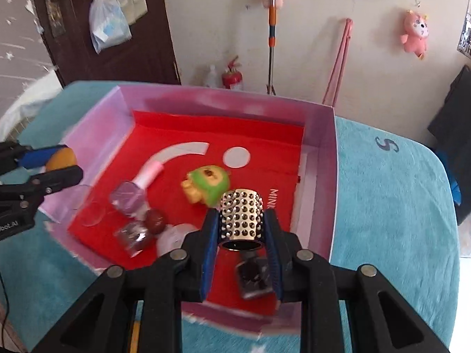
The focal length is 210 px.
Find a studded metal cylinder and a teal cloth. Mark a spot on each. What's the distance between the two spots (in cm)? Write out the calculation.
Studded metal cylinder: at (241, 219), depth ≈ 11.3 cm
Teal cloth: at (390, 215), depth ≈ 19.9 cm
Gap in the image plane ≈ 17.6 cm
Depth gap = 19.9 - 11.3 = 8.6 cm
Distance = sqrt(gap in the image plane^2 + depth gap^2) = sqrt(17.6^2 + 8.6^2) = 19.6 cm
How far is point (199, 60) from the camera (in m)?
1.279
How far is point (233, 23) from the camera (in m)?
1.013
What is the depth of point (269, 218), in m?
0.107
